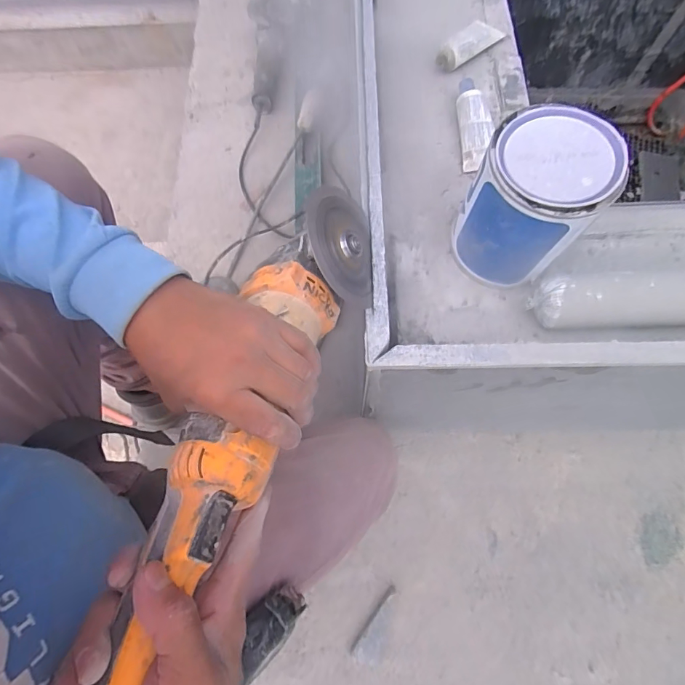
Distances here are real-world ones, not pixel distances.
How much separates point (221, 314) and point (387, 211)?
0.25 meters

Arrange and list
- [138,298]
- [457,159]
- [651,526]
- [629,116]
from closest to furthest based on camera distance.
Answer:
[138,298]
[457,159]
[651,526]
[629,116]

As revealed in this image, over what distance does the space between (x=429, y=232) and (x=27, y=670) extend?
17.05 inches

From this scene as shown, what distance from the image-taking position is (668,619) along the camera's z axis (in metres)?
0.67

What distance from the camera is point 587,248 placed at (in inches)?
17.17

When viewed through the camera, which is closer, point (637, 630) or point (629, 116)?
point (637, 630)

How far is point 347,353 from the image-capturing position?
843 millimetres

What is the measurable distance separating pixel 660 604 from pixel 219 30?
153.5 cm

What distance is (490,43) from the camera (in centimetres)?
52.4

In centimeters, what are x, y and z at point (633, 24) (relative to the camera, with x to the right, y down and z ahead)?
(105.8, -115.9, 154.4)

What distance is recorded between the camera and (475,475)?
74.7cm

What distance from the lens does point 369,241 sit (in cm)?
38.6

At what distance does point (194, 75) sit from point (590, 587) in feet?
4.62

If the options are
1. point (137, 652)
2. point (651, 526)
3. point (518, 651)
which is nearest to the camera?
point (137, 652)

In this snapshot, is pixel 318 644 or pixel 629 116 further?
pixel 629 116

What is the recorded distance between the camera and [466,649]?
658mm

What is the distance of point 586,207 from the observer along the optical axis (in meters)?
0.30

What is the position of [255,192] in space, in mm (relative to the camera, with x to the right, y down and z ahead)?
(-195, -338, 953)

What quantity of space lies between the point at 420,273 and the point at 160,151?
5.740 ft

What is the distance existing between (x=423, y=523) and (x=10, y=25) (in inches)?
99.21

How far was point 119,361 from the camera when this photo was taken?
0.59 metres

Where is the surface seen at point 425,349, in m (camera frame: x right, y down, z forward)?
(0.070, 0.006, 0.355)
